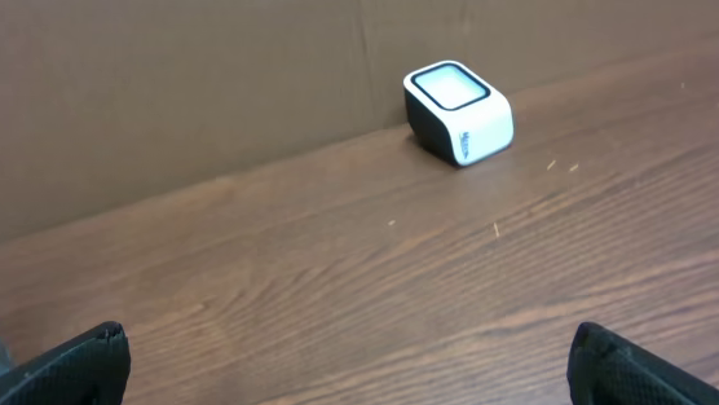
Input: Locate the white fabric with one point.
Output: White fabric not visible
Input: How far off is the spot at pixel 697,355 from whoever took this picture? Round it.
Output: About 27 centimetres
